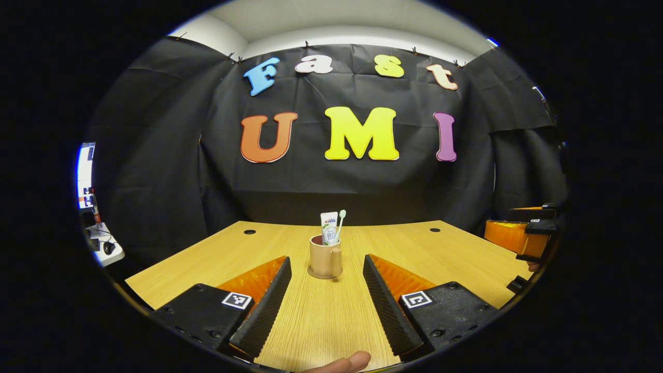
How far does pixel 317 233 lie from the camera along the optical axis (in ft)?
2.143

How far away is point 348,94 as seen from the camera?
2.280 ft

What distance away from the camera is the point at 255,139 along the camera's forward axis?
2.325 feet

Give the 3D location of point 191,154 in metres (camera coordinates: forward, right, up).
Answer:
(0.569, -0.649, 0.190)

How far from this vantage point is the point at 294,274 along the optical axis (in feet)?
1.169

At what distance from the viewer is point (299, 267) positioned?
0.390 metres

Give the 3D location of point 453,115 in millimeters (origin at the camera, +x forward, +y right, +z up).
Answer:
(612, 679, 454)

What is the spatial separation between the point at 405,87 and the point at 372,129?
40.4cm

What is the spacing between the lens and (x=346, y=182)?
0.721 metres

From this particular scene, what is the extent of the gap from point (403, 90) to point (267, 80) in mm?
765

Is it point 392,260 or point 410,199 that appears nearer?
point 392,260

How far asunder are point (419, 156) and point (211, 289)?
0.840m

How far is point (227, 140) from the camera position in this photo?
675mm

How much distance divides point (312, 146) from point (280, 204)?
0.330 meters

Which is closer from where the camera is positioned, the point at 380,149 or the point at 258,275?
the point at 258,275

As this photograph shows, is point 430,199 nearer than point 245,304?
No

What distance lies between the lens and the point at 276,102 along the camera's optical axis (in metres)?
0.713
